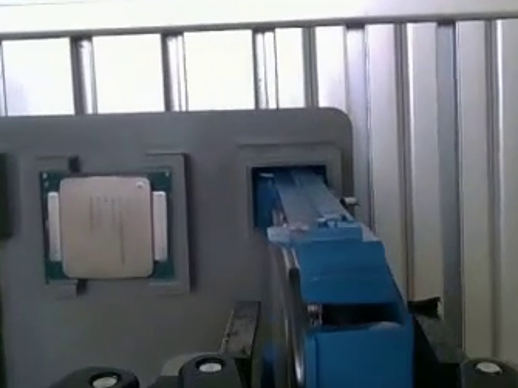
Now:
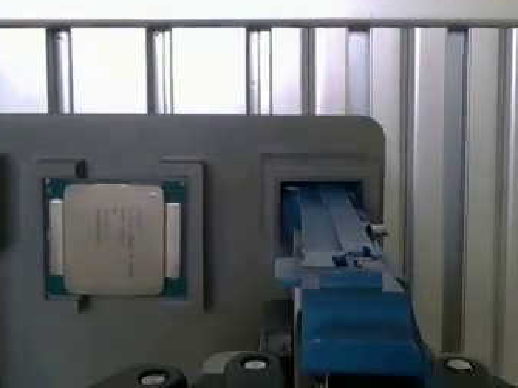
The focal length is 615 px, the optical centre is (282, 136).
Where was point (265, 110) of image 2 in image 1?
[271, 105]
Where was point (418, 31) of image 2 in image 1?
[409, 26]
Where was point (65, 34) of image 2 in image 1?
[87, 43]
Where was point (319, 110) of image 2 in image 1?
[320, 103]
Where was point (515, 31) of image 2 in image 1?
[499, 23]
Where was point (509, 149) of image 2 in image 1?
[498, 132]
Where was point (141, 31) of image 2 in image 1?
[156, 37]
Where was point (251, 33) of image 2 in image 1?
[256, 34]
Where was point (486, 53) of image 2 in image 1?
[473, 44]
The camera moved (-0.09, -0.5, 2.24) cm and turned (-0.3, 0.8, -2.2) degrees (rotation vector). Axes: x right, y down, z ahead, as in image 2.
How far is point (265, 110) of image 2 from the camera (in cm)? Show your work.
Match in image 1: (271, 105)
Lens distortion: small
With the camera's turn undone = (271, 105) rotated by (0.3, -0.8, 2.2) degrees = (264, 101)
Shift in y = 101 − 110 = -9 px, too small to triangulate
Depth ≈ 24.9 cm
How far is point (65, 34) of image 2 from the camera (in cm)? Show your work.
Match in image 1: (87, 43)
Lens distortion: small
With the camera's turn undone = (87, 43) rotated by (0.3, -0.8, 2.2) degrees = (81, 32)
Shift in x = 81 − 65 = 16 px
Pixels from centre = 81 − 282 = -201 px
Depth = (focal length × move right − pixels from centre × move ahead) ÷ shift = (615 × (-0.09) − (-201) × 2.24) ÷ 16 = (-55.35 − (-450.24)) ÷ 16 = 394.89 ÷ 16 = 24.7 cm
